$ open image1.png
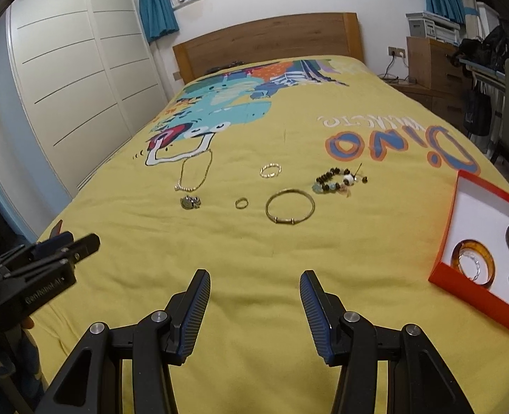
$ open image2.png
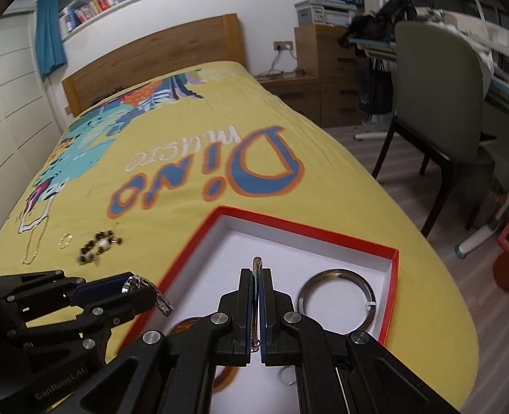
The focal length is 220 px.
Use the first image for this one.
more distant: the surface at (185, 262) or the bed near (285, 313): the surface at (185, 262)
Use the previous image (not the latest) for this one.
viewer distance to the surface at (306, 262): 0.230 m
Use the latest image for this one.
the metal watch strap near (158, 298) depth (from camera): 0.136 m
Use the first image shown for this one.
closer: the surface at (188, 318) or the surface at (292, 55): the surface at (188, 318)
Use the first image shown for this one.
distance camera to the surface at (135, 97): 1.408 m
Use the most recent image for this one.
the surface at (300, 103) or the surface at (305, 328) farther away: the surface at (300, 103)
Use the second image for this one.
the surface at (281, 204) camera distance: 0.285 m
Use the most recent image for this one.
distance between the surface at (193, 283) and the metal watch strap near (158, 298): 0.087 m
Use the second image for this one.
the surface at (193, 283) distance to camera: 0.221 m
